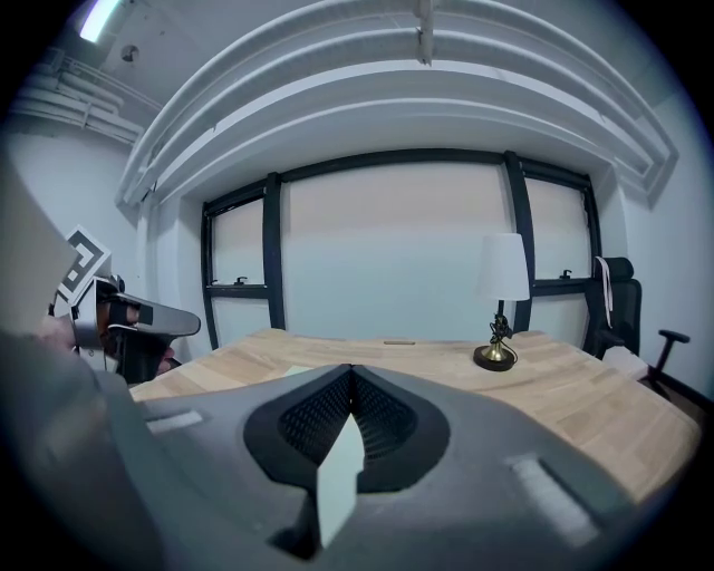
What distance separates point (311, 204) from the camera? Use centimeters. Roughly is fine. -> 104 cm
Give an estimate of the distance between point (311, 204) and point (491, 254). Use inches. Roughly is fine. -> 41 in
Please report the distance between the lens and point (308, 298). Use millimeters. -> 1098 mm
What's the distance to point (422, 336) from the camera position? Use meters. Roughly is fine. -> 0.95 m
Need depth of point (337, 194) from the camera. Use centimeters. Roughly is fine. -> 100 cm
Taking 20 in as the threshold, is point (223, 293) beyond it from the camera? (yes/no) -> Yes
